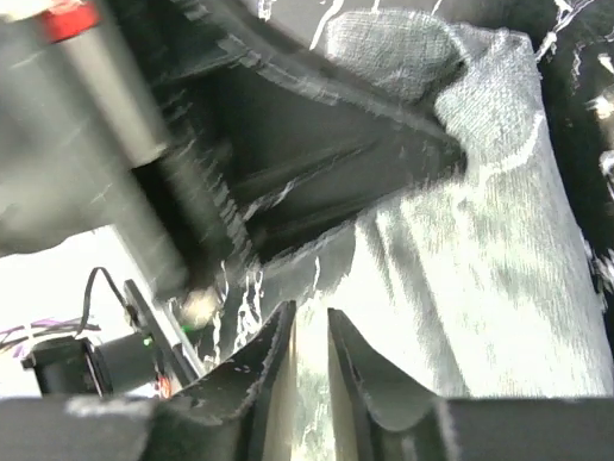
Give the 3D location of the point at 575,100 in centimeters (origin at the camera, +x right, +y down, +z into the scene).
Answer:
(7.8, -3.8, 13.6)

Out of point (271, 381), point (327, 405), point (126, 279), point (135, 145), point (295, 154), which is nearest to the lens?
point (271, 381)

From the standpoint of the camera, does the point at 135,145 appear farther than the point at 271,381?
Yes

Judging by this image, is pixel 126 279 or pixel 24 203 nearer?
pixel 24 203

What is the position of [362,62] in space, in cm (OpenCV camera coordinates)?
(1.8, -5.3, 15.1)

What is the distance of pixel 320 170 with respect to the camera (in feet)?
0.441

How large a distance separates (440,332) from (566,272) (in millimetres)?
57

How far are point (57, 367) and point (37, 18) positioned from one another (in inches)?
17.59

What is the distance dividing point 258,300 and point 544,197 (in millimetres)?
226

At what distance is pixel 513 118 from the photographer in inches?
5.09

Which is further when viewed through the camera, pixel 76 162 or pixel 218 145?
pixel 218 145

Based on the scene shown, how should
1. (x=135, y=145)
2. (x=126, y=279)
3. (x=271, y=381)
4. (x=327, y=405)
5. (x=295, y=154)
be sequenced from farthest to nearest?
(x=126, y=279) → (x=327, y=405) → (x=295, y=154) → (x=135, y=145) → (x=271, y=381)

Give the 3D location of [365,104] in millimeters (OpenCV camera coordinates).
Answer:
(16, -33, 124)

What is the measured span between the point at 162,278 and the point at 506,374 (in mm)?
115

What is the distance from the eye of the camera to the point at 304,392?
0.302 metres

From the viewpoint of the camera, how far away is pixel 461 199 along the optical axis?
15.1cm

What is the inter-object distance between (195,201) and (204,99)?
2.5 cm

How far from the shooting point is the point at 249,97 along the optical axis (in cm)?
11.7

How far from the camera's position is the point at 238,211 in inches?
5.18

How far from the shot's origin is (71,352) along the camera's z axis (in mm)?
468

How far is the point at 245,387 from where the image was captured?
0.080 metres

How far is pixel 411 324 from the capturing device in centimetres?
18.5

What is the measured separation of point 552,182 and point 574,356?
2.07 inches
